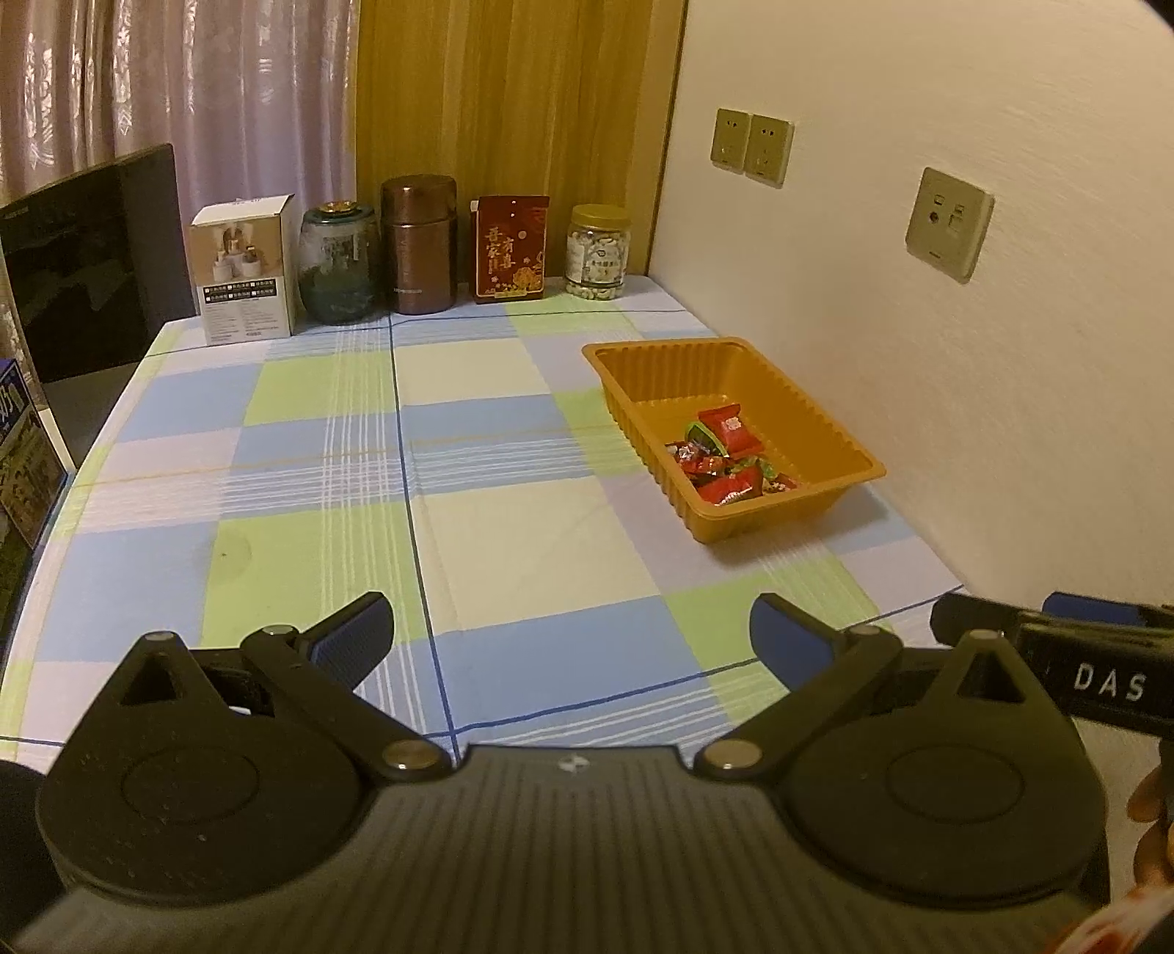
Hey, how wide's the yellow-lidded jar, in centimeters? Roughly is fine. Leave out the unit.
10
